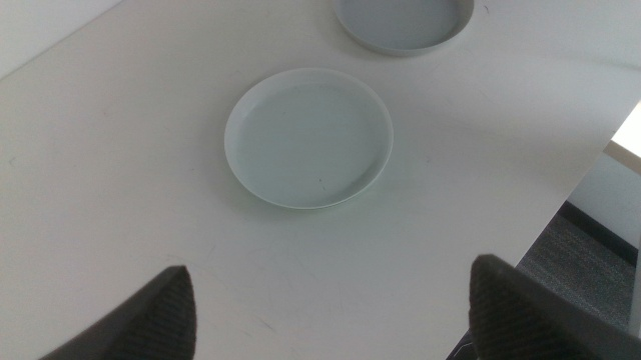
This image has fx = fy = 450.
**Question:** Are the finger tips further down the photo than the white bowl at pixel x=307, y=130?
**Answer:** Yes.

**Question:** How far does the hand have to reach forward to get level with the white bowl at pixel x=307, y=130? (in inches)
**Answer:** That'd be 16.7 in.

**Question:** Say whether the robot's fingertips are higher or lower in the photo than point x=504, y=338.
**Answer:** In the photo, the robot's fingertips appear higher than point x=504, y=338.

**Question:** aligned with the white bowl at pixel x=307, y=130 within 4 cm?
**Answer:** No

